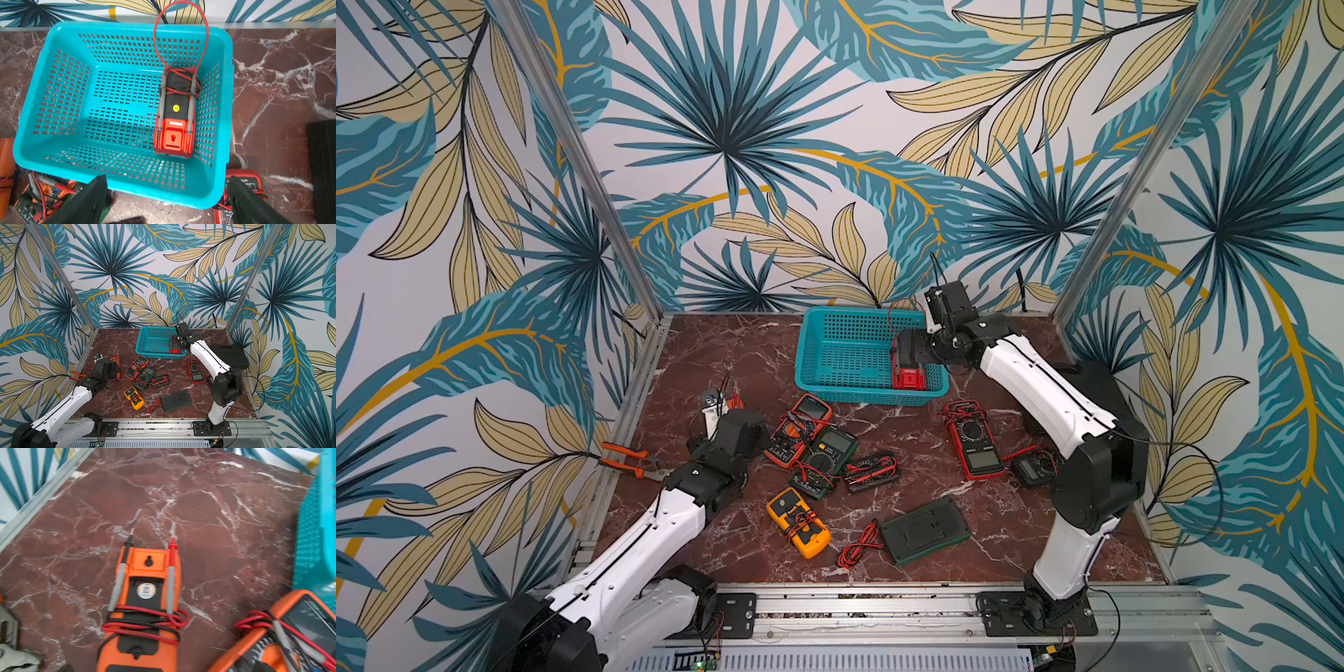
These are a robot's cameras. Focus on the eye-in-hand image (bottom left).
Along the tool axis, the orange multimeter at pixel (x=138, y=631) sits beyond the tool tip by 82 mm.
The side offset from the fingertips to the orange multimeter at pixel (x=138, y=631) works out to 27 mm left.
